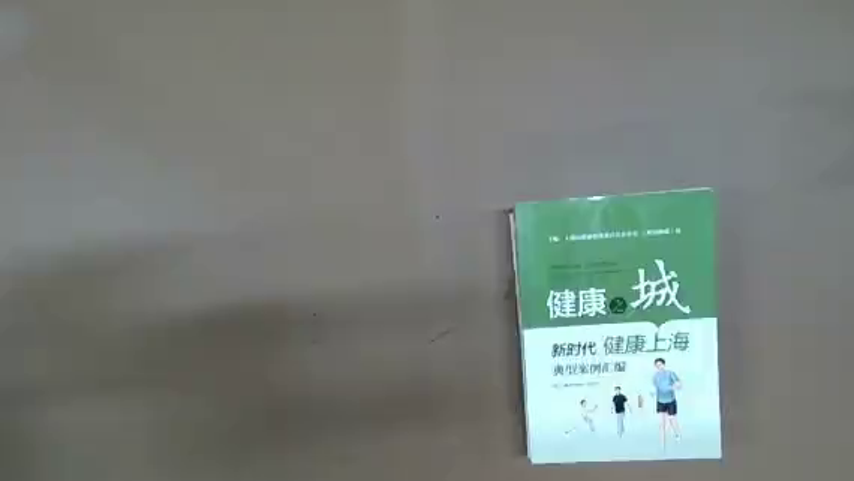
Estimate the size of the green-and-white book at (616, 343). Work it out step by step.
Actual size: about 24.0 cm
Edges: (612, 195), (620, 460)
Apparent size = sqrt((620 - 612)^2 + (460 - 195)^2) = 265 px
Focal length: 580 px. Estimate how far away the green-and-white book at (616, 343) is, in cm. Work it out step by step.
Depth = focal length * actual size / apparent size = 580 * 24.0 / 265 = 52.5 cm
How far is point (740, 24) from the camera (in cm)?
52.2
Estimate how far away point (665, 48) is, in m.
0.528
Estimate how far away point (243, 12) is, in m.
0.548
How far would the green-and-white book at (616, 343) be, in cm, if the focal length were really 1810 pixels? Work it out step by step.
Depth = focal length * actual size / apparent size = 1810 * 24.0 / 265 = 163.9 cm
